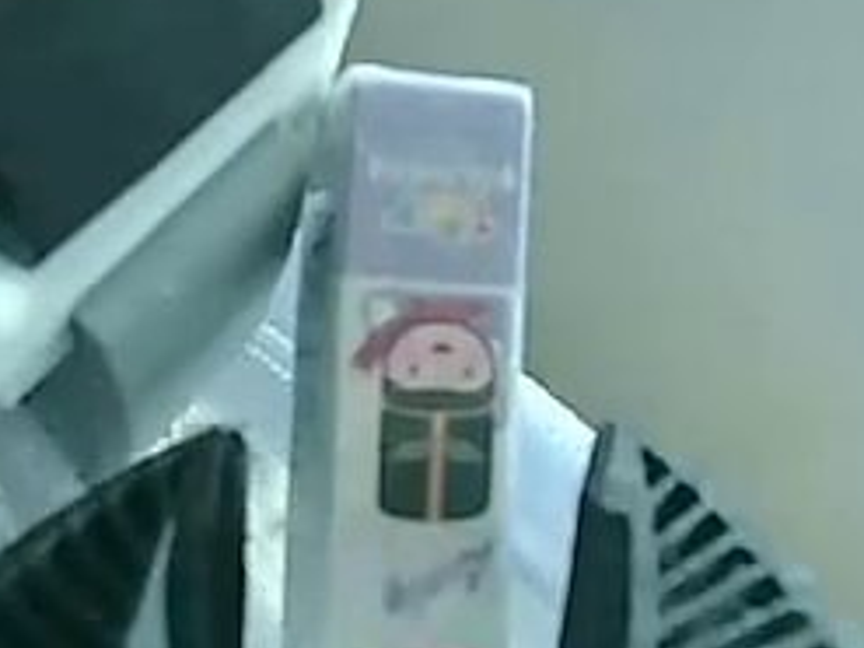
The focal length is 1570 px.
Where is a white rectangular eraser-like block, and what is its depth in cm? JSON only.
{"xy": [414, 243], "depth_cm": 12.8}
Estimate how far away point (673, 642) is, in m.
0.102
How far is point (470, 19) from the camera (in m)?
0.608
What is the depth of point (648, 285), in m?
0.547
